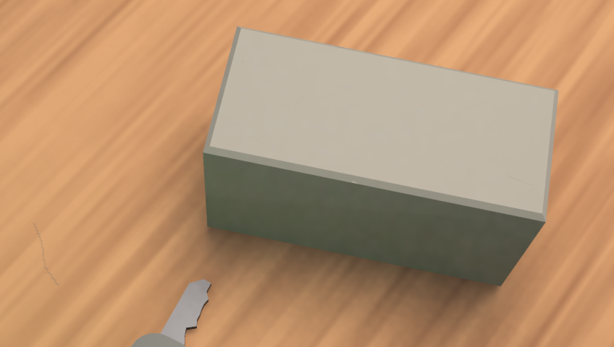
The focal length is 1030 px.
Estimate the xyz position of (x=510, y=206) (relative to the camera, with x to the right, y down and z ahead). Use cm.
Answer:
(5.2, 0.8, 26.4)

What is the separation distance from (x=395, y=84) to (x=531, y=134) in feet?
0.126

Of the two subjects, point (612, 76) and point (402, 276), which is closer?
point (402, 276)

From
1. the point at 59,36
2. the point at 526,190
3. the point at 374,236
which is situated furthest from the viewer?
the point at 59,36

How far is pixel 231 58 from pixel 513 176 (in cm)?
8.2

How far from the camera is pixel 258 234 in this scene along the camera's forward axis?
31.0 cm

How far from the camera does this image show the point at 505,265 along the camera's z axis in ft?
0.967

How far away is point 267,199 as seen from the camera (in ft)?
0.938

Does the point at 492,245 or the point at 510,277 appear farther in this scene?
the point at 510,277

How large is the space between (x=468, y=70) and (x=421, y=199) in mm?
91

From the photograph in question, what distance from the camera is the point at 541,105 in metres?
0.278

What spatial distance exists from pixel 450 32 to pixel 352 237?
92mm

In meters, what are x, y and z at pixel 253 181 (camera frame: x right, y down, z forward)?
(-0.014, 0.002, 0.277)

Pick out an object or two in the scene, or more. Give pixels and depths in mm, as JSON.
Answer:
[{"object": "block", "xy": [379, 157], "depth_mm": 268}]

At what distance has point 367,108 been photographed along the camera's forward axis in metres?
0.274

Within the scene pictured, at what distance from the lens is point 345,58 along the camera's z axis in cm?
28.1

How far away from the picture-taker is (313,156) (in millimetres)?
267

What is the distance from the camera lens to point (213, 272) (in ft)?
1.007
